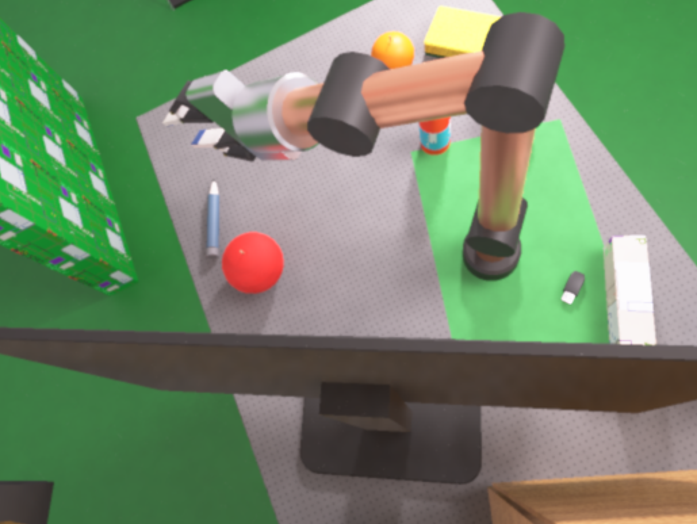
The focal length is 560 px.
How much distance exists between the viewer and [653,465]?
2.094 ft

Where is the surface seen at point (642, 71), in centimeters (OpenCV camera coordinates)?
(95.5, -62.2, 181.4)

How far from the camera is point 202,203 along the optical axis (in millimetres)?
849

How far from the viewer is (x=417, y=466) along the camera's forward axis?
0.669m

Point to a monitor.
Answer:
(399, 366)

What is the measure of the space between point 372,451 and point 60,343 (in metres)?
0.435

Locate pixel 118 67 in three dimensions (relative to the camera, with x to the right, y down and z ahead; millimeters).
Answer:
(-921, -780, 2206)

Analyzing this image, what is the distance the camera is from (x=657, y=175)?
1.695 meters

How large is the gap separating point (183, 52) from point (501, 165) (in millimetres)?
2012

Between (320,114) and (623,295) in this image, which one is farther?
(623,295)

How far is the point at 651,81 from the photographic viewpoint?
179.6 cm

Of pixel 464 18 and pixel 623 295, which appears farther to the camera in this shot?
pixel 464 18

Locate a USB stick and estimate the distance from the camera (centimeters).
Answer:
(573, 286), 70.6 centimeters

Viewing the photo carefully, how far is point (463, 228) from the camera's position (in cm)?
76.5

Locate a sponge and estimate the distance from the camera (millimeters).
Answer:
(456, 33), 837 millimeters

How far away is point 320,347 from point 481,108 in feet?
0.680

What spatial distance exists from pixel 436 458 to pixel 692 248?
1316 millimetres

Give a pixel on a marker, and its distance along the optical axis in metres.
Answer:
[213, 222], 0.816 metres

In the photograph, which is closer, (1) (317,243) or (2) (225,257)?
(2) (225,257)

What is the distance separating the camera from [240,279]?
0.726 meters

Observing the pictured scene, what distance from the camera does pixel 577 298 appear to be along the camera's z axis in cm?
71.0
